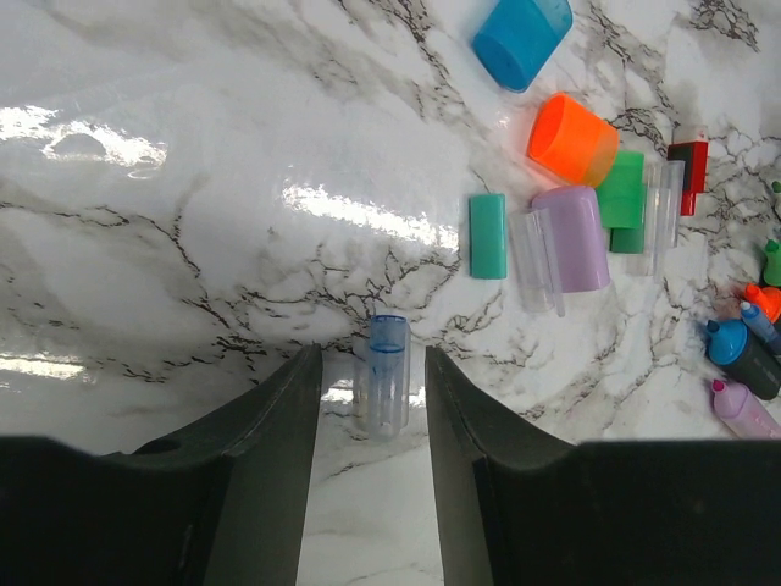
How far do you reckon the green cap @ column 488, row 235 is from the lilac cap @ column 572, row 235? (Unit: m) approx. 0.034 m
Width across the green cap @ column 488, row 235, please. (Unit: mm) approx. 13 mm
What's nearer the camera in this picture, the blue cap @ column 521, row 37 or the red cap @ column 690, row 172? the blue cap
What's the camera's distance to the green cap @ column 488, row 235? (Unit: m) approx. 0.170 m
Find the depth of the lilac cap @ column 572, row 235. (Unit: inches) approx. 7.0 in
